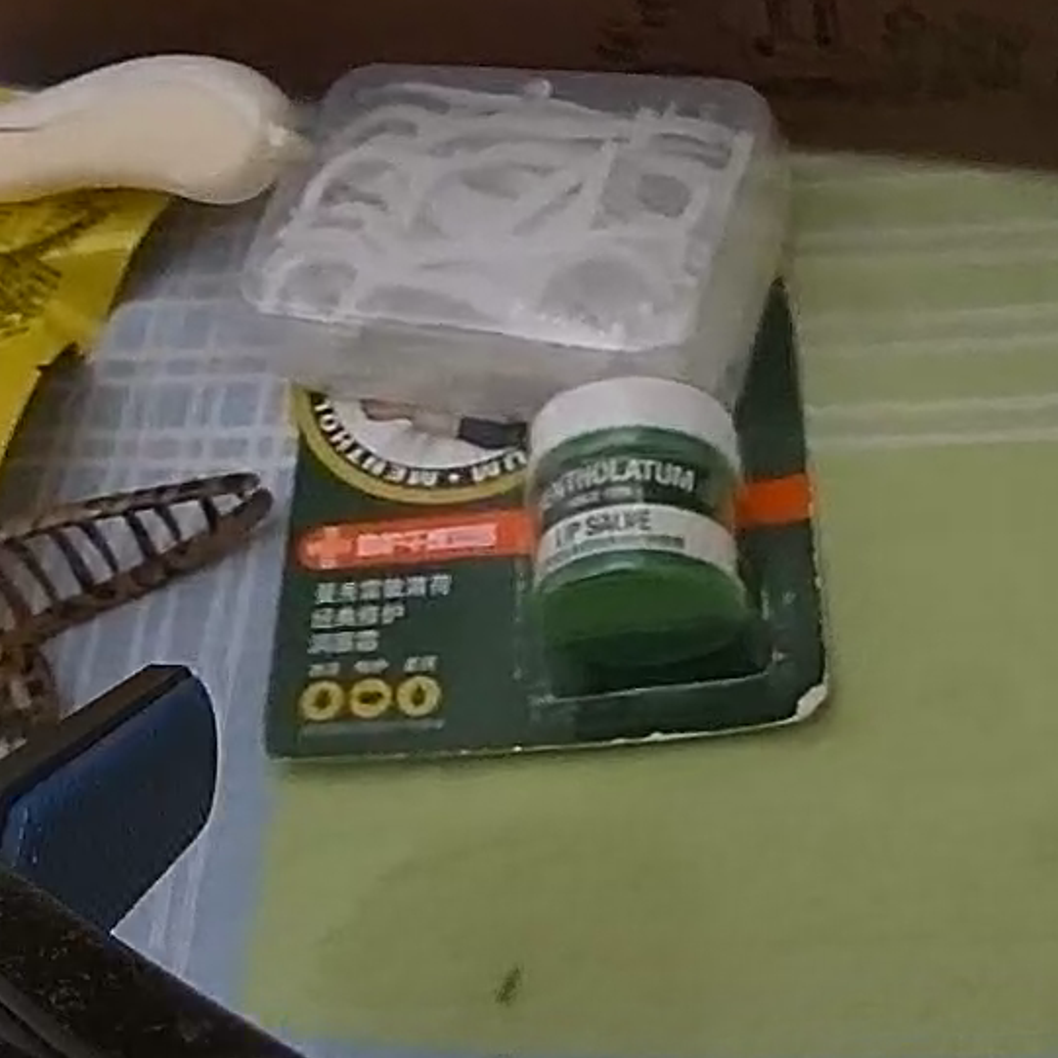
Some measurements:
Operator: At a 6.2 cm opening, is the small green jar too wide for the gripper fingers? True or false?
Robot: False.
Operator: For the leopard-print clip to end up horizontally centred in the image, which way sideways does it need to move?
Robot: Right.
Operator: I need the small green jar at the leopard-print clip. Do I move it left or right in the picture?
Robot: Left.
